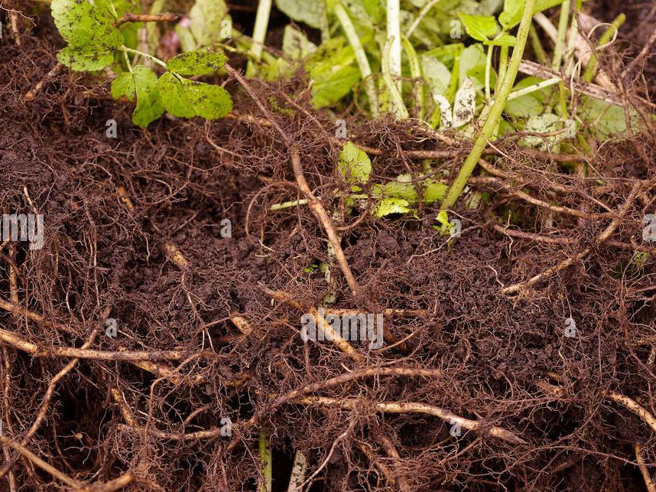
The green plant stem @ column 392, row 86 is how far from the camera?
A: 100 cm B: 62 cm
B: 62 cm
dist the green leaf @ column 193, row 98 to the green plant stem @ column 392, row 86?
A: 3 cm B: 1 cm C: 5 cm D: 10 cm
D: 10 cm
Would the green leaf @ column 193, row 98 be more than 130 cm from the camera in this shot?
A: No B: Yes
A: No
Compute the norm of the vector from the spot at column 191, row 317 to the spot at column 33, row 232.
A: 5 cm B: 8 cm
B: 8 cm
